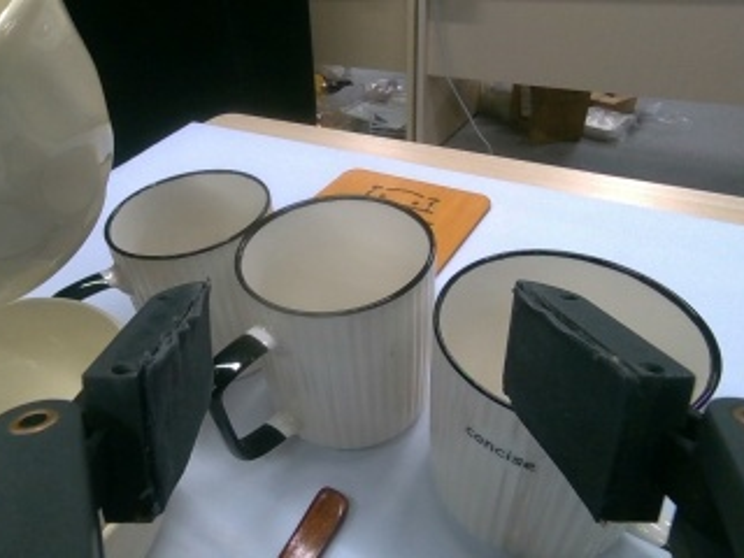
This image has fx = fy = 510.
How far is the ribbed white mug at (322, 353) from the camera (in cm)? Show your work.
Real size ≈ 12.0 cm
Edges: (318, 443), (329, 197)
Size in pixels = √((329 − 318)² + (443 − 197)²) = 246 px
Distance from the camera = focal length × real size ÷ size in pixels = 510 × 12.0 ÷ 246 = 24.9 cm
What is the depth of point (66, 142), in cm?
12.9
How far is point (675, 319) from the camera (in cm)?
17.4
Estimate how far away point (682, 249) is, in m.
0.340
